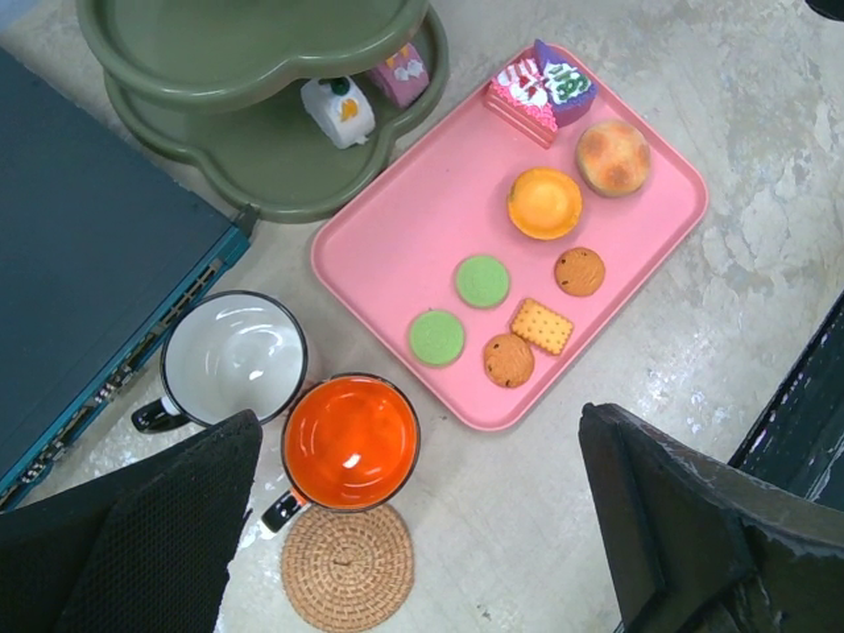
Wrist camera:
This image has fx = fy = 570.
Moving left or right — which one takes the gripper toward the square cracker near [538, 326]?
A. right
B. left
A
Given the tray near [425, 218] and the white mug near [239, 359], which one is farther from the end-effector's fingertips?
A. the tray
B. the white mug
A
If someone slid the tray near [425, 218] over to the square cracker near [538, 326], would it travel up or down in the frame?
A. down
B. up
A
